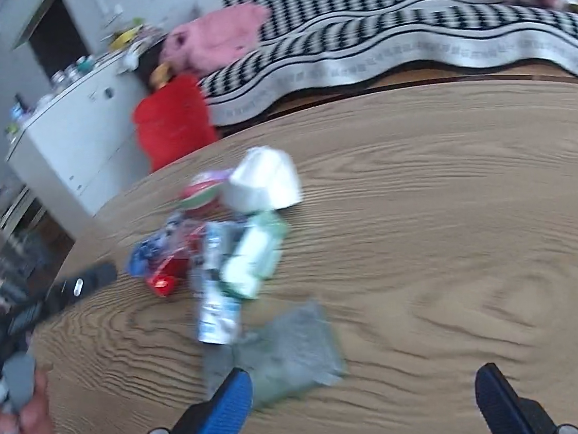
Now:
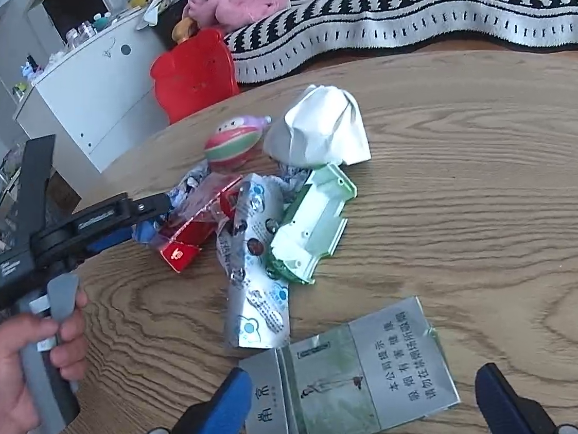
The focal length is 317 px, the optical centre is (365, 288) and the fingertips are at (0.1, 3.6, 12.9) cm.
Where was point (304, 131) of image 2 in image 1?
[245, 187]
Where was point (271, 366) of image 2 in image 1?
[224, 355]
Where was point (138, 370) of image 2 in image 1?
[134, 373]
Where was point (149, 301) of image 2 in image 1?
[141, 322]
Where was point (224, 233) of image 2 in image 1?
[195, 266]
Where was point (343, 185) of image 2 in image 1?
[279, 224]
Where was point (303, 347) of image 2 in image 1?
[245, 342]
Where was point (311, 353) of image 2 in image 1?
[250, 345]
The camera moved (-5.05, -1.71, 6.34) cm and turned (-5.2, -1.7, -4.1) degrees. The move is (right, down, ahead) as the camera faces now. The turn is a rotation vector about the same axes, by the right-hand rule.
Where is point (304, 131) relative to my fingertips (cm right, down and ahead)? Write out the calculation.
In image 1: (245, 187)
Lens distortion: too large to triangulate
Depth: about 18.9 cm
Right of the camera: about -4.0 cm
Down from the camera: about -10.4 cm
From the fingertips = (right, down, depth) - fingertips = (-4.0, -10.4, 18.9) - (0.1, 3.6, 12.9) = (-4.1, -14.0, 6.0) cm
Between the fingers? no
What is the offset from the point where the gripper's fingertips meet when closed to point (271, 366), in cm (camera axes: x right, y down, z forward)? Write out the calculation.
In image 1: (224, 355)
Lens distortion: too large to triangulate
Depth: about 15.3 cm
Right of the camera: about -4.8 cm
Down from the camera: about 4.0 cm
From the fingertips = (right, down, depth) - fingertips = (-4.8, 4.0, 15.3) - (0.1, 3.6, 12.9) = (-4.9, 0.4, 2.4) cm
Between the fingers? no
